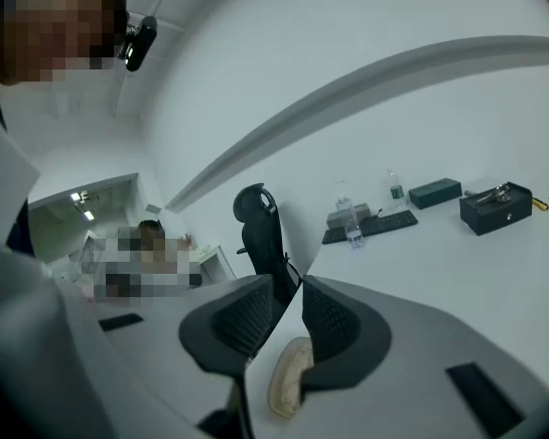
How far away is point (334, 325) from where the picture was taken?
0.075 metres

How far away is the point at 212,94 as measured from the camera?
890 millimetres

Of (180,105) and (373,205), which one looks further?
(180,105)

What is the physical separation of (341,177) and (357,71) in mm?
567

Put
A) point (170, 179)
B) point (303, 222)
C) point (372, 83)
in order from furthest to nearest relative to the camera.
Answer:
1. point (170, 179)
2. point (303, 222)
3. point (372, 83)

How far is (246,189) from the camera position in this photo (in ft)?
2.415

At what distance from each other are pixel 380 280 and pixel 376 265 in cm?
7.0

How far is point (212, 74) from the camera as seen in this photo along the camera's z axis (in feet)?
2.701

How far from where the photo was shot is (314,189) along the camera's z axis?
0.927 meters

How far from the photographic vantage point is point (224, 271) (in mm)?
1865

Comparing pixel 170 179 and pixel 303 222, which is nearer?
pixel 303 222

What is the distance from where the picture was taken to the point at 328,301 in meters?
0.080

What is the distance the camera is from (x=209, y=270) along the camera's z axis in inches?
82.90

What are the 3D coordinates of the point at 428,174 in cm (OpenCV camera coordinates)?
(80.7, -21.7, 54.3)

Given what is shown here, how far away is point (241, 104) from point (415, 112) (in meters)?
1.014

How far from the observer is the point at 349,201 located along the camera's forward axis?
1.663 ft

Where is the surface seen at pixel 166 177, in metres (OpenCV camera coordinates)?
(-1.362, -0.488, 1.680)

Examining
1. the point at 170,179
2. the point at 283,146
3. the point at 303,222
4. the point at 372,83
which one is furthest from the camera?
the point at 170,179

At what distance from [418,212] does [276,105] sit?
0.913 meters

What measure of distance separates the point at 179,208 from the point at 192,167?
99.1 cm

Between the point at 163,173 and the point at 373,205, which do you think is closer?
the point at 373,205

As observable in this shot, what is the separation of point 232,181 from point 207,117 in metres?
0.565

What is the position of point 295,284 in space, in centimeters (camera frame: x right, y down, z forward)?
(12.4, 40.3, 90.7)
